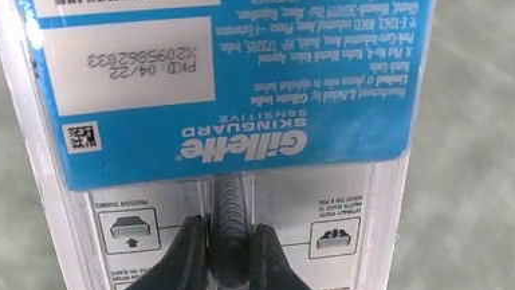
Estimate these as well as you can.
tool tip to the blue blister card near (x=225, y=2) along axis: 1.2 cm
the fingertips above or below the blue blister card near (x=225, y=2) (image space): below
